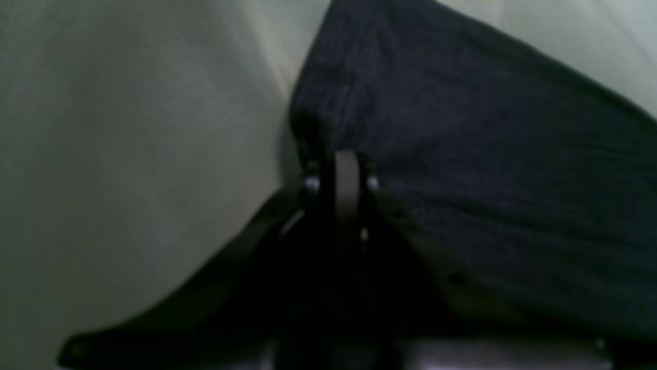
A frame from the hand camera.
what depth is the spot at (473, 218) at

15.0 cm.

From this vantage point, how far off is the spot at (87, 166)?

12.9 cm.

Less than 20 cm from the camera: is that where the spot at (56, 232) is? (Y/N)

Y.

